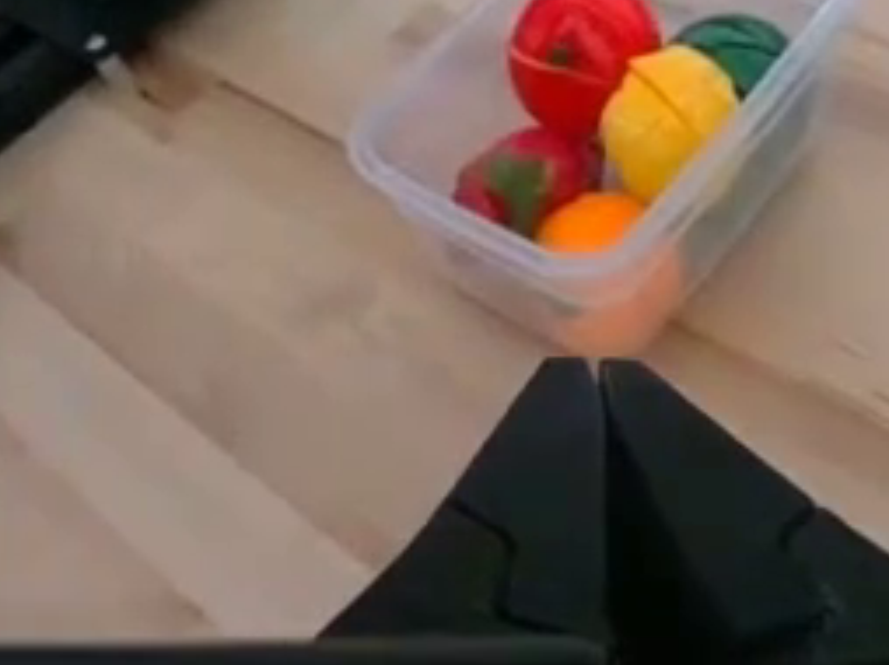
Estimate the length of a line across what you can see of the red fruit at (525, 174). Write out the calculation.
Actual span ≈ 3.0 cm
Edges: (500, 142), (552, 209)
Span in pixels = √((552 - 500)² + (209 - 142)²) = 85 px
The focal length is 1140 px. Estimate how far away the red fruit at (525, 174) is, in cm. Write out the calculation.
Depth = focal length × actual span / span in pixels = 1140 × 3.0 / 85 = 40.2 cm
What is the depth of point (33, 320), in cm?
49.6
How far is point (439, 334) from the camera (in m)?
0.44
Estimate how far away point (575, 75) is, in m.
0.41
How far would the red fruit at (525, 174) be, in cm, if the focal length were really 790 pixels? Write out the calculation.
Depth = focal length × actual span / span in pixels = 790 × 3.0 / 85 = 27.9 cm
